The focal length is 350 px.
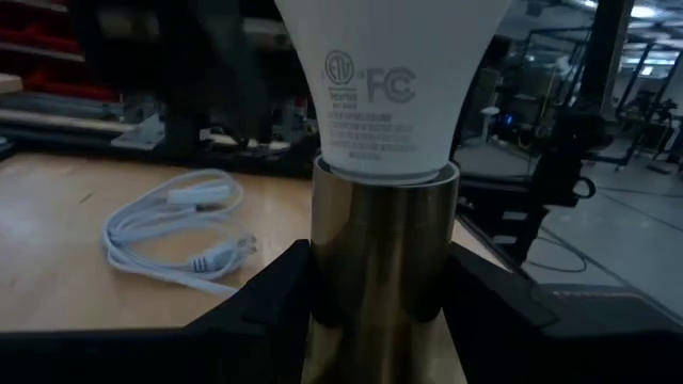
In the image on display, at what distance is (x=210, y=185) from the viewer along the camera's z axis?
404 mm

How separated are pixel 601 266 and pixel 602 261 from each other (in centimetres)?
8.8

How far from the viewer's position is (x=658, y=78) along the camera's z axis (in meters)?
3.77

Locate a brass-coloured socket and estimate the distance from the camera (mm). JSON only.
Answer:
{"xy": [385, 266], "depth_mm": 79}

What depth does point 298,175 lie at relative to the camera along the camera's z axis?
48.7 centimetres

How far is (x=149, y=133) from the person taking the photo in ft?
1.59

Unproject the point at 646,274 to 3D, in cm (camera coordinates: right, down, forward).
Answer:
(185.5, 49.2, 209.6)

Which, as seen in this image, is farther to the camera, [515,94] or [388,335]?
[515,94]

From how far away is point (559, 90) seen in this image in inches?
149.96

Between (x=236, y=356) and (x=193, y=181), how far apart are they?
40.7 centimetres

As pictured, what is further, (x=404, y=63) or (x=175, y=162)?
(x=175, y=162)

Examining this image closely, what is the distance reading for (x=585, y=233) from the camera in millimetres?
2564

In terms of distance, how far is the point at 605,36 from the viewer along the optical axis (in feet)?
1.59

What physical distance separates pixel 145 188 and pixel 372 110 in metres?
0.38

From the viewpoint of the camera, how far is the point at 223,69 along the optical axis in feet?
0.42

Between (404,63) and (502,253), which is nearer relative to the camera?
(404,63)

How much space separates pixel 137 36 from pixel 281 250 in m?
0.20

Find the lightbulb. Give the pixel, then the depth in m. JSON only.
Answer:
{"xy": [386, 79], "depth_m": 0.068}

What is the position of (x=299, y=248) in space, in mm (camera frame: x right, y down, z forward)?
(-12, 15, 96)
